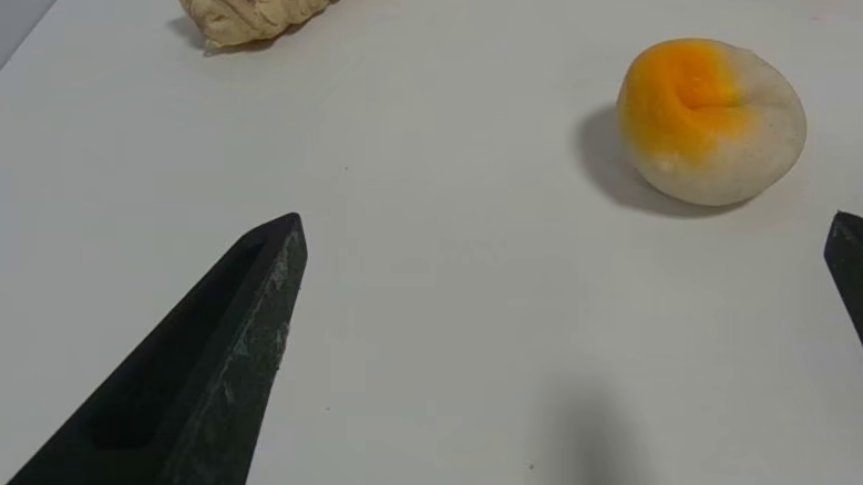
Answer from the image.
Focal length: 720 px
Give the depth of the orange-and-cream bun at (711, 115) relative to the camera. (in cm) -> 23.1 centimeters
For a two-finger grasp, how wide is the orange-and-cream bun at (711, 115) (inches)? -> 2.4 inches
